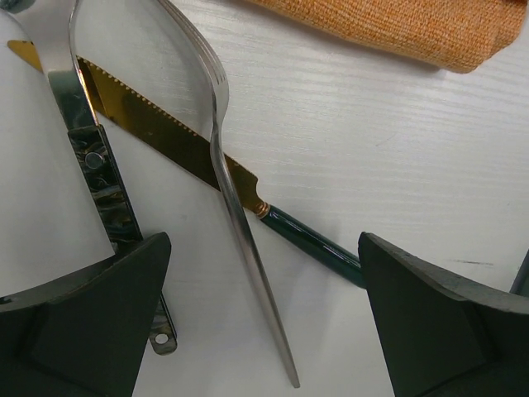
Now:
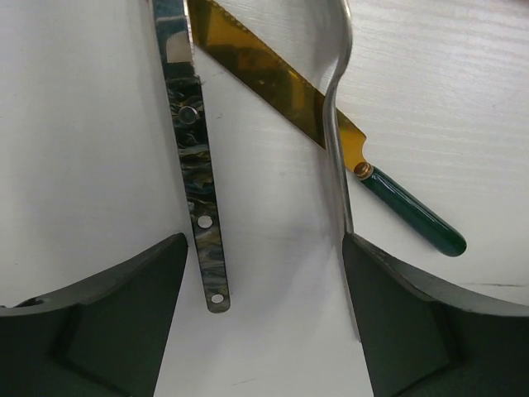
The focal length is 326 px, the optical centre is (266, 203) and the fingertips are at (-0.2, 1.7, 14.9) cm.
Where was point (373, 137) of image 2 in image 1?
[267, 178]
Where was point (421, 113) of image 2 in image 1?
[311, 155]
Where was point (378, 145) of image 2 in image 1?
[273, 185]
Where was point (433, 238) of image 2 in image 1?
[344, 271]
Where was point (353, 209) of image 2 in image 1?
[258, 247]
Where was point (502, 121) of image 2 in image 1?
[389, 159]
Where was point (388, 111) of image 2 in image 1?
[278, 154]
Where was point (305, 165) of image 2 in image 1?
[205, 207]
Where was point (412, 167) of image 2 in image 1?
[310, 204]
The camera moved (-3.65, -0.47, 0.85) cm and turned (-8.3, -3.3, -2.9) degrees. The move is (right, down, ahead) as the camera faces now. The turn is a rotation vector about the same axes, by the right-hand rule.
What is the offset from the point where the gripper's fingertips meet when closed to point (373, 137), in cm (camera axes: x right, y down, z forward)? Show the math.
In image 1: (267, 178)
Lens distortion: small
Corrected for the turn = (267, 178) rotated by (8.3, 3.3, 2.9) degrees = (289, 130)
Shift in x = 289 - 373 = -84 px
Pixels from centre = 289 - 266 = 23 px
Depth = (focal length * move right - pixels from centre * move ahead) / shift = (326 * (-3.65) - 23 * 0.85) / (-84) = (-1189.9 - 19.55) / (-84) = -1209.45 / (-84) = 14.4 cm
Right of the camera = (x - centre x) * depth / focal length = (373 - 266) * 14.4 / 326 = 4.7 cm
Down from the camera = (y - centre y) * depth / focal length = (137 - 203) * 14.4 / 326 = -2.9 cm
From the fingertips = (right, down, depth) - fingertips = (4.7, -2.9, 14.4) - (-0.2, 1.7, 14.9) = (4.9, -4.6, -0.5) cm
Would the fingertips close on that exact spot? no
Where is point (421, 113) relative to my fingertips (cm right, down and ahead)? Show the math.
In image 1: (311, 155)
Lens distortion: small
Corrected for the turn = (311, 155) rotated by (8.3, 3.3, 2.9) degrees = (336, 108)
Shift in x = 336 - 421 = -85 px
Pixels from centre = 336 - 266 = 70 px
Depth = (focal length * move right - pixels from centre * move ahead) / shift = (326 * (-3.65) - 70 * 0.85) / (-85) = (-1189.9 - 59.5) / (-85) = -1249.4 / (-85) = 14.7 cm
Right of the camera = (x - centre x) * depth / focal length = (421 - 266) * 14.7 / 326 = 7.0 cm
Down from the camera = (y - centre y) * depth / focal length = (113 - 203) * 14.7 / 326 = -4.1 cm
From the fingertips = (right, down, depth) - fingertips = (7.0, -4.1, 14.7) - (-0.2, 1.7, 14.9) = (7.2, -5.8, -0.2) cm
Would the fingertips close on that exact spot? no
